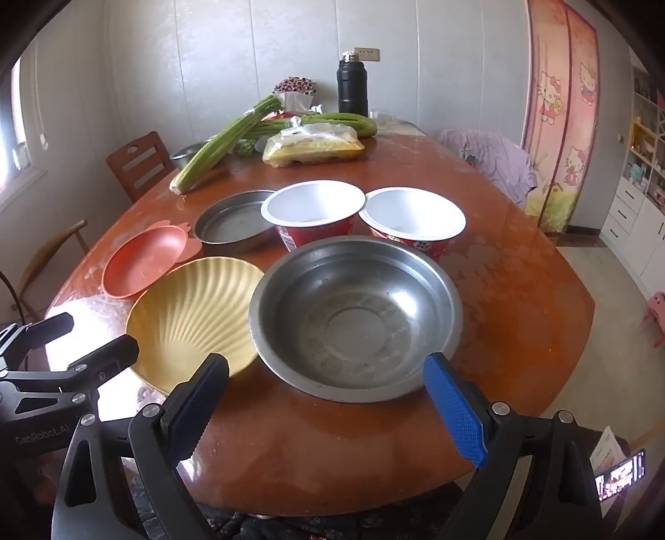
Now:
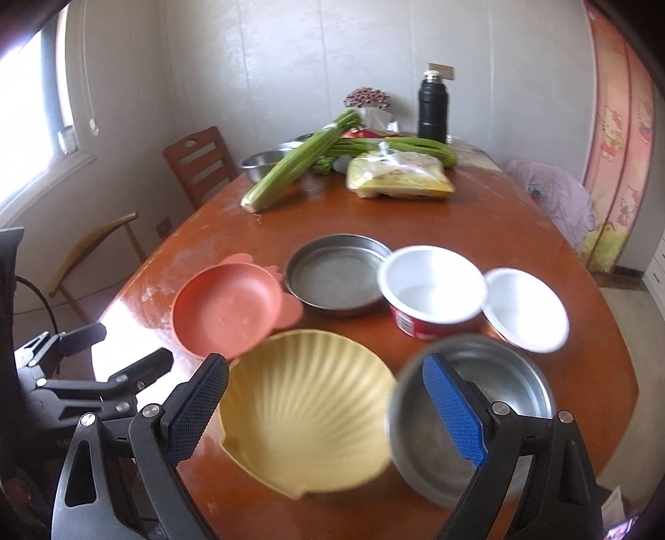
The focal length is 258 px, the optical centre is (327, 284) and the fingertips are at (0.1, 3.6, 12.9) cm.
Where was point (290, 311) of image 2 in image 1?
[191, 249]
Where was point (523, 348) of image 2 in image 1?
[407, 239]
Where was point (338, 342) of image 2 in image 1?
[225, 262]
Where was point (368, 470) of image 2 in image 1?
[245, 361]
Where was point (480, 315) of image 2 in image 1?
[357, 219]
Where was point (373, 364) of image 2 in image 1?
[252, 273]
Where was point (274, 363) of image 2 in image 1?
[176, 291]
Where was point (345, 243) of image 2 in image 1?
[250, 199]
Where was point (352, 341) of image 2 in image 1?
[236, 259]
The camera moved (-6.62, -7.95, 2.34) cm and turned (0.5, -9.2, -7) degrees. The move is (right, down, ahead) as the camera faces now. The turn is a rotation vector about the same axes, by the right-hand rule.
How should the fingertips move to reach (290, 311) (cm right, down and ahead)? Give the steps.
Match in image 1: (191, 249)
Lens distortion: too large to triangulate
Depth ≈ 25.5 cm
Right of the camera = (x − centre x) × depth ÷ focal length = (290 − 327) × 25.5 ÷ 258 = -3.7 cm
Down from the camera = (y − centre y) × depth ÷ focal length = (311 − 284) × 25.5 ÷ 258 = 2.7 cm
Offset = (right, down, depth) − fingertips = (-3.7, 2.7, 25.5) − (0.1, 3.6, 12.9) = (-3.8, -0.9, 12.6) cm
Would closing now pinch that exact spot? no
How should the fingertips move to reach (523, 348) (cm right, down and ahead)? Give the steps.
Match in image 1: (407, 239)
Lens distortion: too large to triangulate
Depth ≈ 16.6 cm
Right of the camera ≈ 16.6 cm
Down from the camera ≈ 5.4 cm
Offset = (right, down, depth) − fingertips = (16.6, 5.4, 16.6) − (0.1, 3.6, 12.9) = (16.5, 1.8, 3.7) cm
Would closing now pinch that exact spot? no
